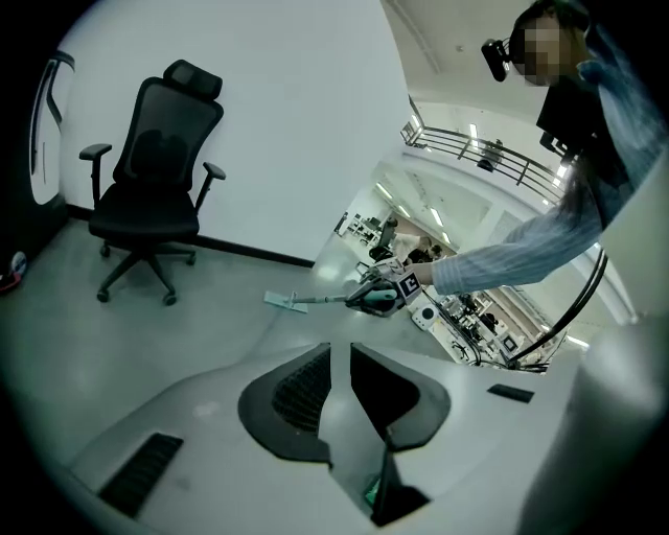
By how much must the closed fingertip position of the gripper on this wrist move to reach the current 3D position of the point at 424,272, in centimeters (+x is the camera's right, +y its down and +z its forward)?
(21.1, -4.0, 25.7)

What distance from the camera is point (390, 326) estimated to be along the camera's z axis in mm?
1993

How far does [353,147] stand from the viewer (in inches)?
49.81

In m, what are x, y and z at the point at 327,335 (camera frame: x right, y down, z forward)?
(-0.080, 0.569, 1.235)

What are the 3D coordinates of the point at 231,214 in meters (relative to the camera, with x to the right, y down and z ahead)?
(-0.873, -0.432, 1.126)

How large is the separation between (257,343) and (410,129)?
528.3cm

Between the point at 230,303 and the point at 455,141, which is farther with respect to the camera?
the point at 455,141

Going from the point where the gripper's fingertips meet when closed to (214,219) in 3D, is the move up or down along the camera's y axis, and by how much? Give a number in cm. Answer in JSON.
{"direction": "up", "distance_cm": 43.7}

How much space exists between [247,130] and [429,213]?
5492 millimetres

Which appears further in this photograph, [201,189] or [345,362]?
[345,362]

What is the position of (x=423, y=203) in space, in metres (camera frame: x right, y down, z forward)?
(2.853, -2.112, 4.638)

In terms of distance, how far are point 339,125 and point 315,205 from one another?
75.4 cm

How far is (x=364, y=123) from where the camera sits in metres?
1.13

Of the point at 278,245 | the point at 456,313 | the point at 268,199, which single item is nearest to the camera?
the point at 268,199

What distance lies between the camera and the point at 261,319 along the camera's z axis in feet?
3.27

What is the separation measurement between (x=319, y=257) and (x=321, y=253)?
0.712 feet

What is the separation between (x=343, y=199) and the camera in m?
1.62

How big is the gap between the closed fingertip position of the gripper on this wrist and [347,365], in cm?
119.5

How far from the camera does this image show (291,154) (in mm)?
1058

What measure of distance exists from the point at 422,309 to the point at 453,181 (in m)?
2.70

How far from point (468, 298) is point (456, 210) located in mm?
2790

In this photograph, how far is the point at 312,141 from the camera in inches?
41.71

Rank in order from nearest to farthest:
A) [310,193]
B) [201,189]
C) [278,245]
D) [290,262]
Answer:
[201,189] → [310,193] → [278,245] → [290,262]

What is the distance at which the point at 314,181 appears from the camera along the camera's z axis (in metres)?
1.32

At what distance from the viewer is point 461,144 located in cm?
251.5

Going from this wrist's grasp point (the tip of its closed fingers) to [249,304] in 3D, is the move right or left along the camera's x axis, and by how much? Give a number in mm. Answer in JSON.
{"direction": "left", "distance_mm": 637}
